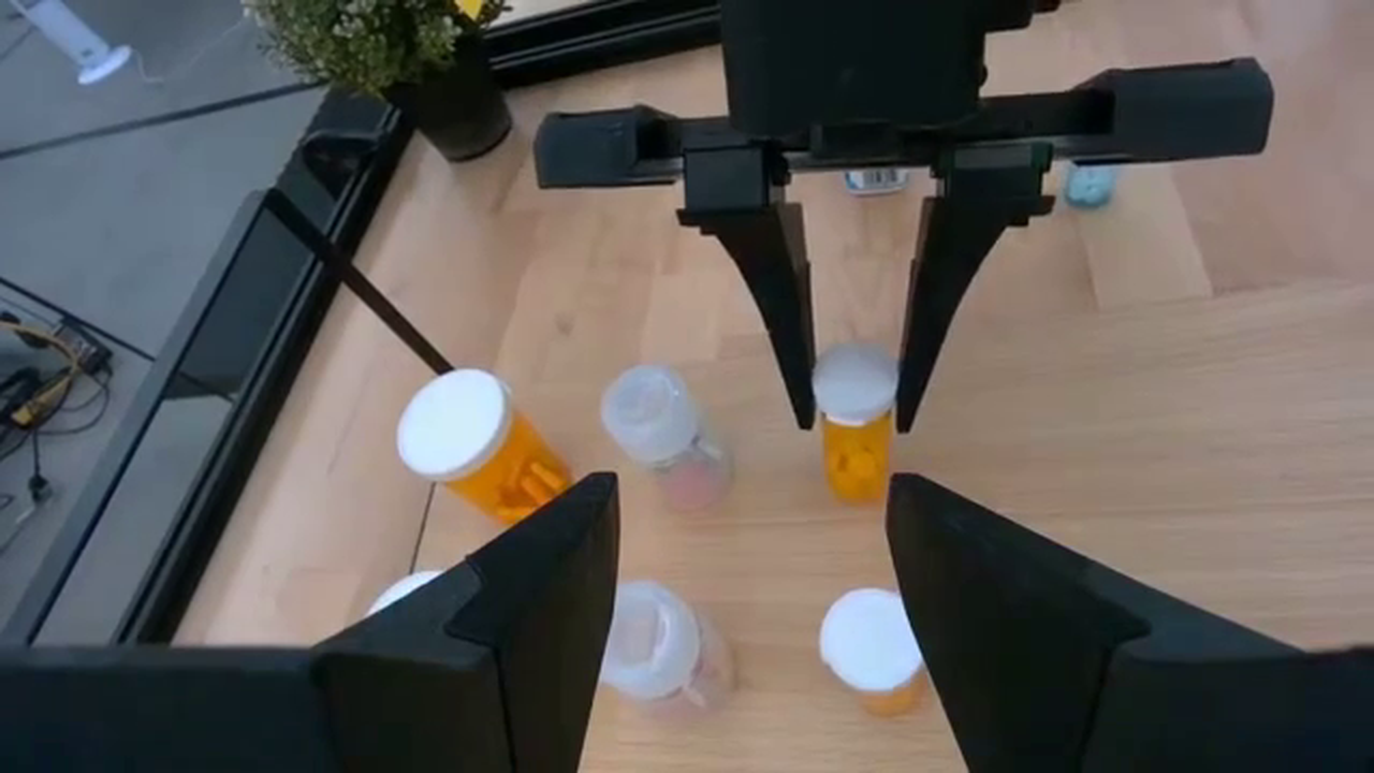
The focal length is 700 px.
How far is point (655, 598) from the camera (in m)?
0.205
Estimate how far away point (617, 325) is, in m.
0.412
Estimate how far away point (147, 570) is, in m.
0.392
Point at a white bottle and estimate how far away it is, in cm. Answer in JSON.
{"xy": [666, 664], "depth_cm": 19.7}
